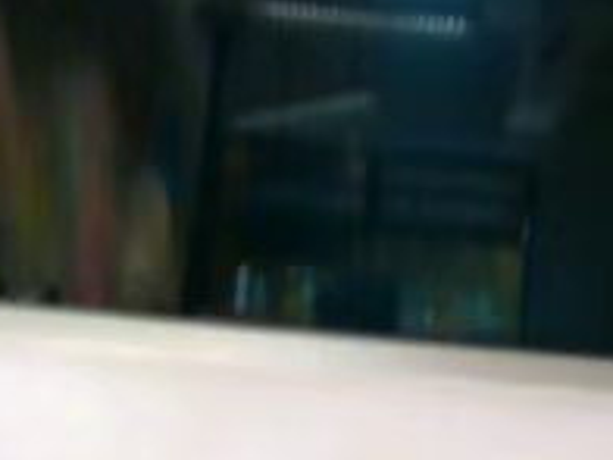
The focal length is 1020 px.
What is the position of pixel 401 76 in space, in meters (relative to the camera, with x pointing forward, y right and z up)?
(0.692, 0.065, 0.101)

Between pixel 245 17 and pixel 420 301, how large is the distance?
225 mm

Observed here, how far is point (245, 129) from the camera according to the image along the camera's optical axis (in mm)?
690

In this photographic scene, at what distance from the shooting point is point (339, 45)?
0.696 meters

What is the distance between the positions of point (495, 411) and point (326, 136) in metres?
0.213

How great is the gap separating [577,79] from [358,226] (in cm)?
17.8

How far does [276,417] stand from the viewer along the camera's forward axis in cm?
64.0

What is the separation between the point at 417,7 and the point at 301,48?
8.3cm

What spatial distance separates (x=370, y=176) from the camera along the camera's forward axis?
0.682 metres

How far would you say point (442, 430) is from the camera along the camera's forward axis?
63.5 centimetres

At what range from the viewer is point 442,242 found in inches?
26.52

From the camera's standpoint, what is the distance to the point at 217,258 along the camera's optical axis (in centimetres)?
67.6

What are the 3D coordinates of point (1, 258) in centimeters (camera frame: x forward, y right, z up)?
(67.7, -19.9, -2.0)

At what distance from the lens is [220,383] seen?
0.645 meters

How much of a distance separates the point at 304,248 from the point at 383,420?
125mm

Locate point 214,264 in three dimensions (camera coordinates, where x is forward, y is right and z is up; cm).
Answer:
(67.5, -6.0, -2.4)

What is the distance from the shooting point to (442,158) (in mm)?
683
